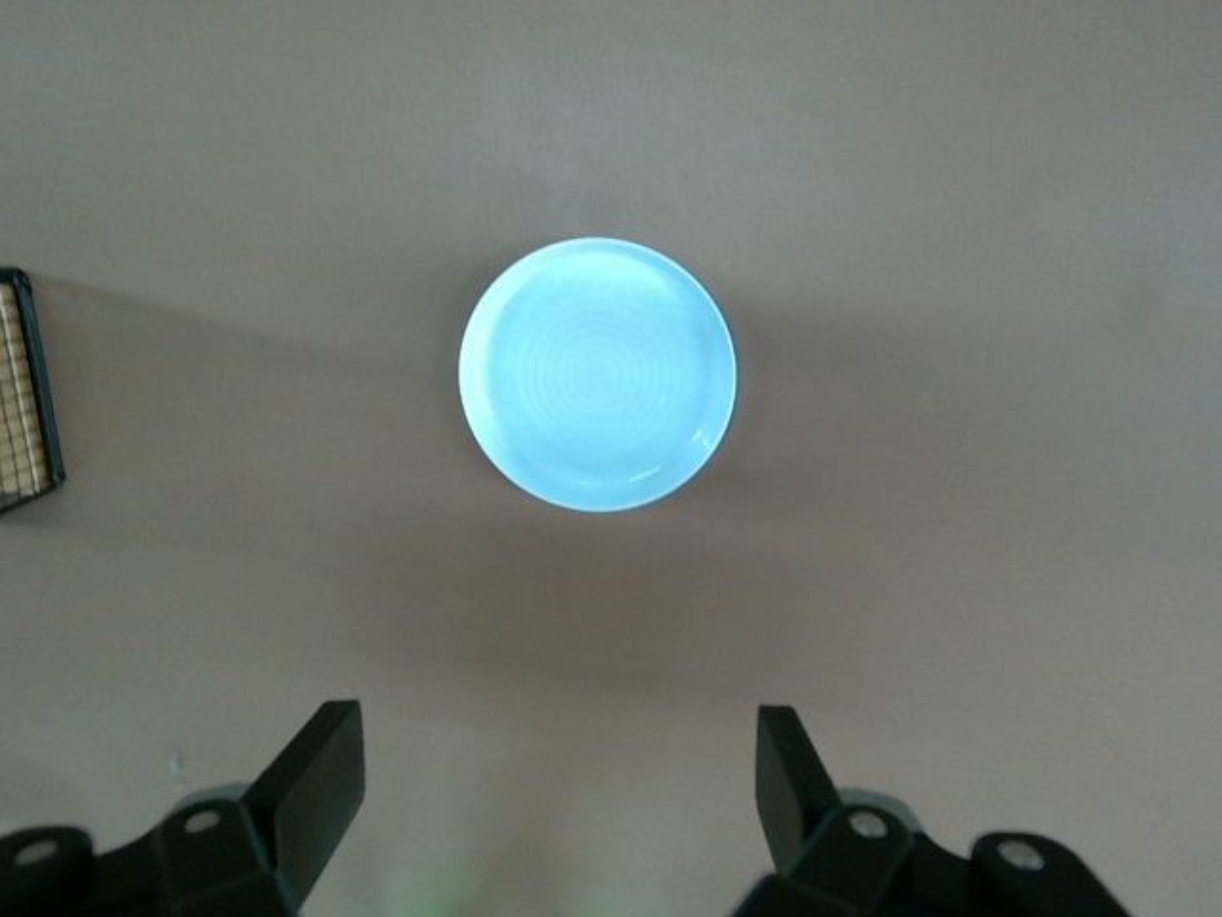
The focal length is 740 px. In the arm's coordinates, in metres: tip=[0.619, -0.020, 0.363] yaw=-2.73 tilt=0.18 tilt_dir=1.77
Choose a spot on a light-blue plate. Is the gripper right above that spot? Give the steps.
Light-blue plate: at (596, 362)
Going straight down, the gripper lands at: (614, 396)
Offset right in the picture ≈ -0.011 m
Offset up in the picture ≈ 0.024 m
Picture right, in the arm's axes = (cos(yaw), sin(yaw)) = (cos(-2.73), sin(-2.73)) = (-0.916, -0.400)
Picture up, in the arm's axes = (-sin(yaw), cos(yaw)) = (0.400, -0.916)
Move = offset right × picture right + offset up × picture up = -0.011 × (-0.916, -0.400) + 0.024 × (0.400, -0.916) = (0.020, -0.018) m
Target = tip + move = (0.619, -0.020) + (0.020, -0.018) = (0.639, -0.038) m
Distance to move = √(0.020² + (-0.018)²) = 0.027 m
Lined up (within 0.02 m)? 0.027 ≥ 0.02, so no
